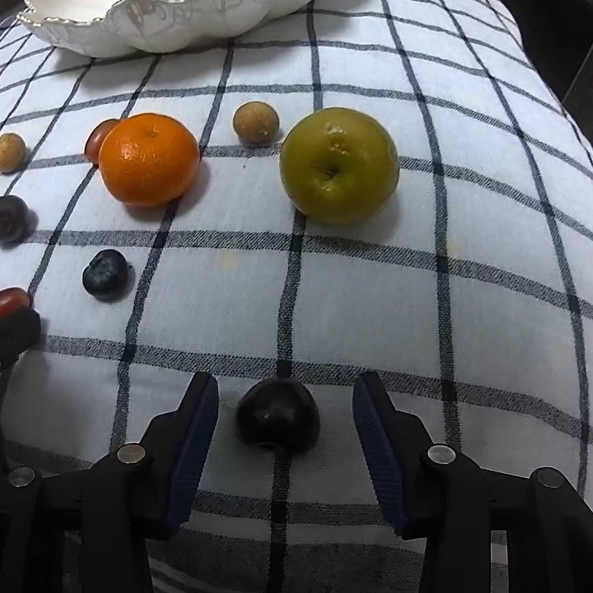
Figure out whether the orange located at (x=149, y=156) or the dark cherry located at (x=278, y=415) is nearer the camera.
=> The dark cherry.
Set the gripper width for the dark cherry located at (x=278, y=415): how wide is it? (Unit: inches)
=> Approx. 1.0 inches.
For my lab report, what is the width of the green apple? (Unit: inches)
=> Approx. 1.8 inches.
